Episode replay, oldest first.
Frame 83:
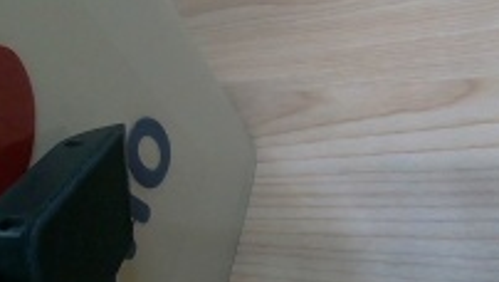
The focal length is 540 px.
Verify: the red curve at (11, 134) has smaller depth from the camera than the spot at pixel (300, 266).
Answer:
yes
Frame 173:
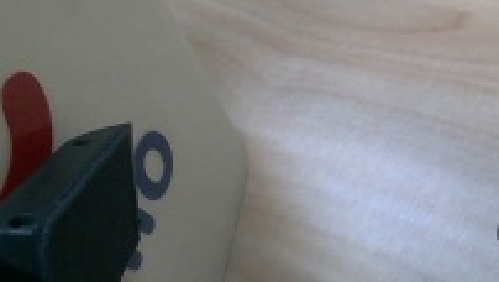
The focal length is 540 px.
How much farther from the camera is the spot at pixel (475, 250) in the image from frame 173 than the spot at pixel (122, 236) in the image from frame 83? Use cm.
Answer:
4.4
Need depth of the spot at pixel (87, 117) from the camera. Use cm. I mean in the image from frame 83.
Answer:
9.3
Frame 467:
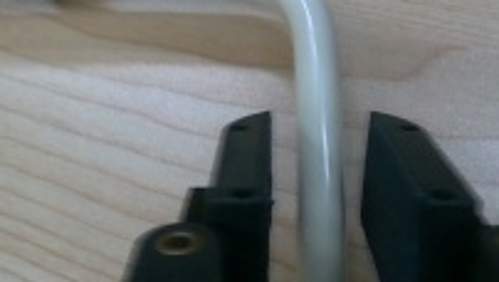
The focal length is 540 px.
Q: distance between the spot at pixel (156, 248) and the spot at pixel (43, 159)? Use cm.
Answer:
8.1
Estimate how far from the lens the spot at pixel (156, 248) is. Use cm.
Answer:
7.2
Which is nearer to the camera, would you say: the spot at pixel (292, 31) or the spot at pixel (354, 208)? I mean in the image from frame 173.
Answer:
spot at pixel (354, 208)
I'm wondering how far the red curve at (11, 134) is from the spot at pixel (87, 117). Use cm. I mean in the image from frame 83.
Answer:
1.5
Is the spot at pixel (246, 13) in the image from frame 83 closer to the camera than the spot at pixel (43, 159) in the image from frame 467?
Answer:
no
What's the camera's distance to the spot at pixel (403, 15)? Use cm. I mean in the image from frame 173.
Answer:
18.3
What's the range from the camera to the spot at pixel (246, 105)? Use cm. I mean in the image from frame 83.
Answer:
18.4
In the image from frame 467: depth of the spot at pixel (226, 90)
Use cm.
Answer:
14.1
